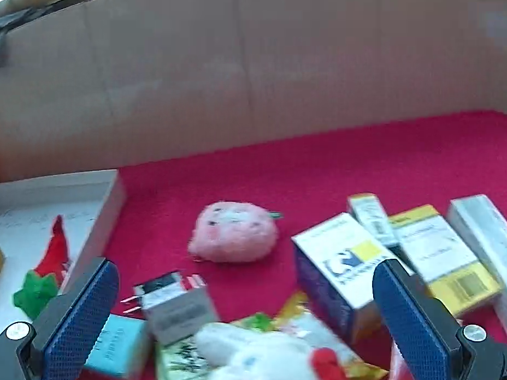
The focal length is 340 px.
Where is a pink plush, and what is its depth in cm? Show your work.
Position in the image: (236, 231)
Opposite edges: (192, 232), (277, 232)
Apparent span = 277 - 192 = 85 px
Actual span ≈ 7.4 cm
Distance from the camera = focal length · actual span / apparent span = 340 · 7.4 / 85 = 29.6 cm
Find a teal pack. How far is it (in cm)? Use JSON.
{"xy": [118, 346], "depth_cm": 20.3}
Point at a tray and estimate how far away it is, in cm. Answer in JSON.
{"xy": [97, 225], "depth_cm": 31.8}
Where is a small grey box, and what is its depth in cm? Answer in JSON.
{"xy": [179, 310], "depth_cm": 22.1}
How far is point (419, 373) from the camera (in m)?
0.069
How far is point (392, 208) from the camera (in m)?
0.322
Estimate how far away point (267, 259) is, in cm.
29.5
